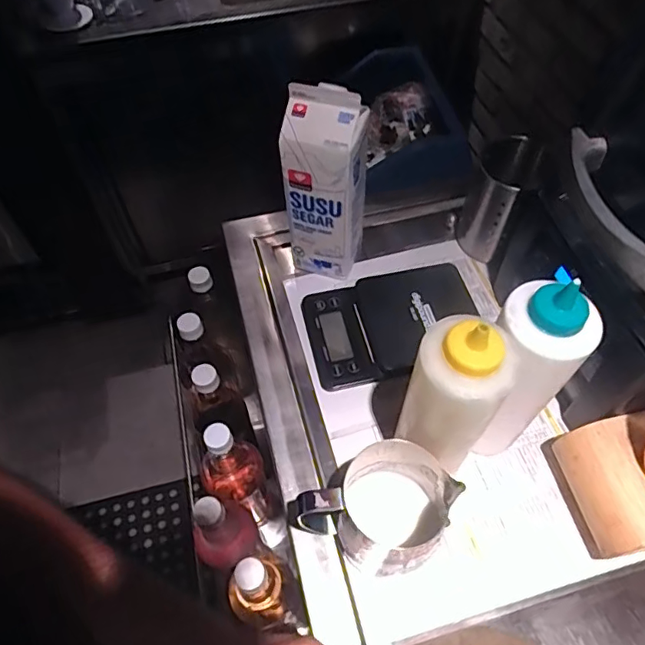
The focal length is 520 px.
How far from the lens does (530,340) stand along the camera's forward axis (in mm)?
367

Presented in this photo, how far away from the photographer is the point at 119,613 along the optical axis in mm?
303

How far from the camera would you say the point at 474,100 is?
1309 millimetres

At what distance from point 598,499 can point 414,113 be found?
95.9 centimetres

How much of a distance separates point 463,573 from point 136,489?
1142 millimetres

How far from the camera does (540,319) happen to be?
37.1 centimetres

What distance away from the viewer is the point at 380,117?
115.6 cm

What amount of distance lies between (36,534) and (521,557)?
15.80 inches

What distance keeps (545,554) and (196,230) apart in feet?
4.73

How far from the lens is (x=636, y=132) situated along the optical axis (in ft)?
1.76

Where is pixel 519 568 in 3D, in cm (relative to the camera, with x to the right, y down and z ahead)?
(17.8, 22.3, 47.3)

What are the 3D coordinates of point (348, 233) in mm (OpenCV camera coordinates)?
(30, -100, 589)

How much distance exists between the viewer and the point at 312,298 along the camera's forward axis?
24.52 inches

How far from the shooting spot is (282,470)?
1.721 feet

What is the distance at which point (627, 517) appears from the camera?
0.43 m

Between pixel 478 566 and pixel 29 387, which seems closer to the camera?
pixel 478 566

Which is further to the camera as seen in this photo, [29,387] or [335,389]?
[29,387]

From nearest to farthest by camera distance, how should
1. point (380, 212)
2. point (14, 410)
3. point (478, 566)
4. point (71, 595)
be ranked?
point (71, 595), point (478, 566), point (380, 212), point (14, 410)

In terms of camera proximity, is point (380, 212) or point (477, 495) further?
point (380, 212)

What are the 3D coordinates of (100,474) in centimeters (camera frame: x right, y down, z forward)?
(-59.7, 40.9, 140.8)

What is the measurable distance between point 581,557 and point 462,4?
1173mm

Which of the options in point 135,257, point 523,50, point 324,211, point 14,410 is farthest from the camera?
point 135,257

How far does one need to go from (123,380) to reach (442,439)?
135.9cm
